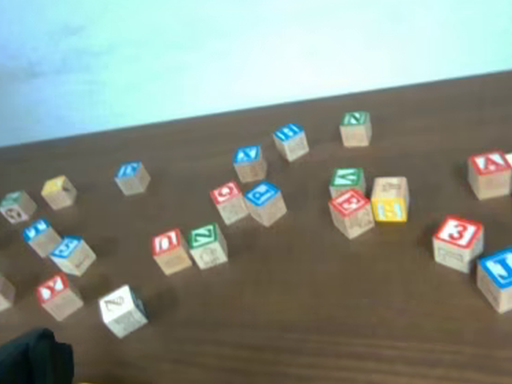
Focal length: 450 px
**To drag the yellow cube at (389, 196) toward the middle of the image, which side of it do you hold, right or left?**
Left

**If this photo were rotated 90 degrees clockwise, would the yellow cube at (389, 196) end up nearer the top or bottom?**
Bottom

